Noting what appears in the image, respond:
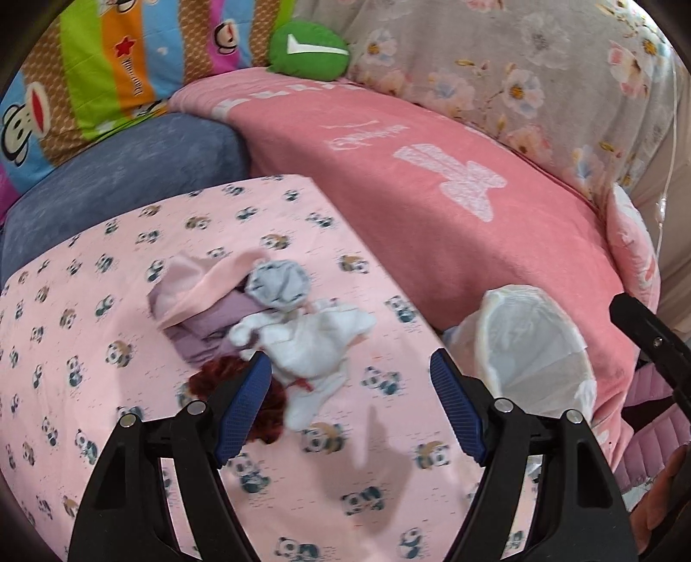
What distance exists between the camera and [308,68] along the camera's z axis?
80.8 centimetres

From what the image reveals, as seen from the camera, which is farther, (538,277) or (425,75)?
(425,75)

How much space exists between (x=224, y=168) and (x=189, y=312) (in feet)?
1.79

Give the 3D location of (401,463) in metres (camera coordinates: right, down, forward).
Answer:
(0.044, 0.157, 0.191)

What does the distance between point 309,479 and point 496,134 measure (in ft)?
3.55

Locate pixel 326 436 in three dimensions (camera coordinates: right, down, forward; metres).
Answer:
(-0.021, 0.128, 0.196)

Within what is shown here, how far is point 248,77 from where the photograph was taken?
69.4 centimetres

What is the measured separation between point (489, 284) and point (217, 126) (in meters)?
0.71

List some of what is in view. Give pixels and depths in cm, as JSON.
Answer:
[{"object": "lined bin", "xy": [535, 346], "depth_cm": 37.9}, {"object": "panda-print worktop", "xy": [130, 303], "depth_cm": 21.8}]

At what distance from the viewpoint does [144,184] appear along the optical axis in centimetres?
40.6

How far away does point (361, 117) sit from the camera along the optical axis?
0.58 m

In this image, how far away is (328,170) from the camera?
451 millimetres

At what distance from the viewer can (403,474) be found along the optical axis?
185mm

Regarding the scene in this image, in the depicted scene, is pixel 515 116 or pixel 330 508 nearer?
pixel 330 508

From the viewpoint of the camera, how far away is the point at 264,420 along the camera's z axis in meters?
0.17

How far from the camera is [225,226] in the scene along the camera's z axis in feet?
1.04

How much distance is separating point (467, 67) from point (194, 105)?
910mm

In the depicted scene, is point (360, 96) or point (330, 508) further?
point (360, 96)
